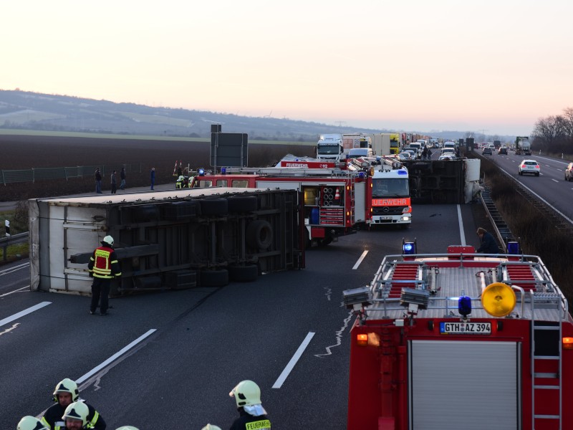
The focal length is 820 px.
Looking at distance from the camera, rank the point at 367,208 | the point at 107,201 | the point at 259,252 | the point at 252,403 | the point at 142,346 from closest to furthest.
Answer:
the point at 252,403 < the point at 142,346 < the point at 107,201 < the point at 259,252 < the point at 367,208

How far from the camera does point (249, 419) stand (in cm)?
608

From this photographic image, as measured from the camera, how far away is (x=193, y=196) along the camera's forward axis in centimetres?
1933

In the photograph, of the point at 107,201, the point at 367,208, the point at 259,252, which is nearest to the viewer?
the point at 107,201

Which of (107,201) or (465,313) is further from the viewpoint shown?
(107,201)

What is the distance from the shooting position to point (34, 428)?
5648 millimetres

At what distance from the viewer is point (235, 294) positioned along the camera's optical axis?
17.9 m

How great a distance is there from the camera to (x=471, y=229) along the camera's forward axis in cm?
3047

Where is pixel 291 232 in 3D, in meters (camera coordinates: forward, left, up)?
(21.86, -0.12, -0.47)

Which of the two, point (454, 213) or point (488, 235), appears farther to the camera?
point (454, 213)

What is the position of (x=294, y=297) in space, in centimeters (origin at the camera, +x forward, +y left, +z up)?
(1758, -16, -176)

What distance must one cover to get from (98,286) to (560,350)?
1050 centimetres

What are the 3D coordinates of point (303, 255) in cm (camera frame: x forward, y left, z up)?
(2183, -45, -107)

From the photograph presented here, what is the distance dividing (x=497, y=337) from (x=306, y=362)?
20.1 feet

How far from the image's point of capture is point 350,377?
6918mm

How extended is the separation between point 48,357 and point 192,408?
137 inches

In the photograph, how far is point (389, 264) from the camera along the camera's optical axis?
378 inches

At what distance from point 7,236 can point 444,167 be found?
24.0 m

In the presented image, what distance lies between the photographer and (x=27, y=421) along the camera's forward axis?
5660mm

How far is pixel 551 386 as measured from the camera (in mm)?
6441

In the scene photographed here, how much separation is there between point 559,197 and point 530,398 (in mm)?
40692

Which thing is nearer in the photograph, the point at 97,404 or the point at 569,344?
the point at 569,344

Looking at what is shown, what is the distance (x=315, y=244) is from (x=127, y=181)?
37.9 m
